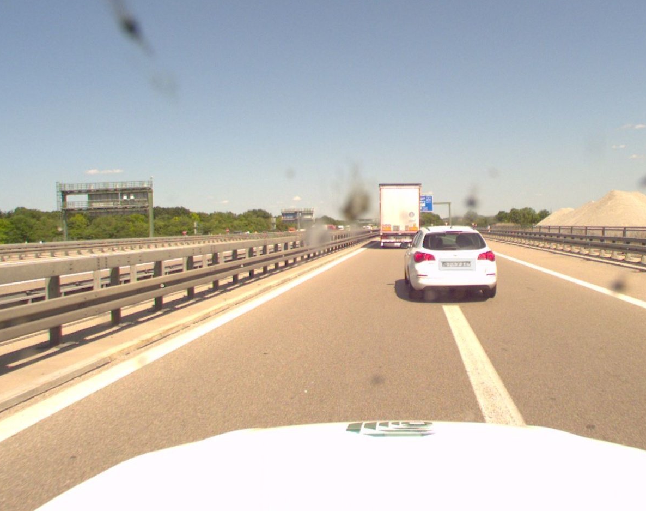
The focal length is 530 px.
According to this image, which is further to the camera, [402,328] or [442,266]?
[442,266]

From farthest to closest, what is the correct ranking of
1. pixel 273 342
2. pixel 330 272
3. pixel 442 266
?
pixel 330 272 > pixel 442 266 > pixel 273 342

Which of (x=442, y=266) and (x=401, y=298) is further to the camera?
(x=401, y=298)

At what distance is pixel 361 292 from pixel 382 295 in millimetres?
733

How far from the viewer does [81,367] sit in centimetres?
600

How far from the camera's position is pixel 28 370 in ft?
19.5

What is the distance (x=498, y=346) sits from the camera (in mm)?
6366

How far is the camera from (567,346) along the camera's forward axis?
6170mm

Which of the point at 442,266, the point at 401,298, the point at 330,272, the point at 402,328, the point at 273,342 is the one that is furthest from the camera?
the point at 330,272

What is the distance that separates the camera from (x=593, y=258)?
1964 centimetres

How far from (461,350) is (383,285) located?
688cm

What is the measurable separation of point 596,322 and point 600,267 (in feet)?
33.3

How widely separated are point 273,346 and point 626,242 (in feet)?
51.5

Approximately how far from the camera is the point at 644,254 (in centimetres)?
1640

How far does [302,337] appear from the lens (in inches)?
289

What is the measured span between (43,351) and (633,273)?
1445 centimetres

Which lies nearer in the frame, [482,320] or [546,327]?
[546,327]

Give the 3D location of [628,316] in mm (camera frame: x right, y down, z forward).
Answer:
(4882, 973, 7991)

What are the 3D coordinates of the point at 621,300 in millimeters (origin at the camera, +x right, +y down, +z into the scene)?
(5770, 857, 9635)

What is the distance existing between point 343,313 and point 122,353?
364cm

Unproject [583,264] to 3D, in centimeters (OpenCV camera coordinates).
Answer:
(928, 34, 1783)

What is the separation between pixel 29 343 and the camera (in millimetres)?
7214

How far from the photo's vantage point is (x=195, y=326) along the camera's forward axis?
28.0ft
